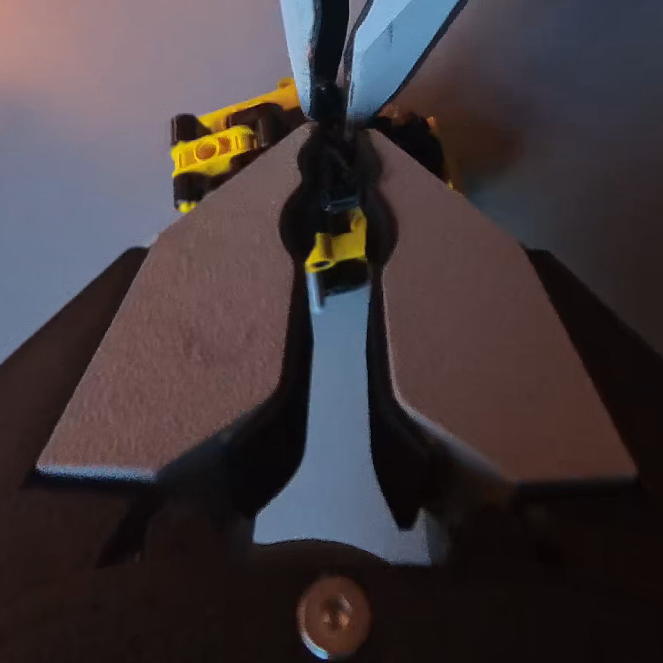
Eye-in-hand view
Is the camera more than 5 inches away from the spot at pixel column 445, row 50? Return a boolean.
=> true
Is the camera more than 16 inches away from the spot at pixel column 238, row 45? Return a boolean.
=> false
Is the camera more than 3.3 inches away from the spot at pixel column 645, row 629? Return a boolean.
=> false
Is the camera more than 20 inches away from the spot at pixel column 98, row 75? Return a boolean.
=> false
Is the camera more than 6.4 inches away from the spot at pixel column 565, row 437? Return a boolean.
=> false
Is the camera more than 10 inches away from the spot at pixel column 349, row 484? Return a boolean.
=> false
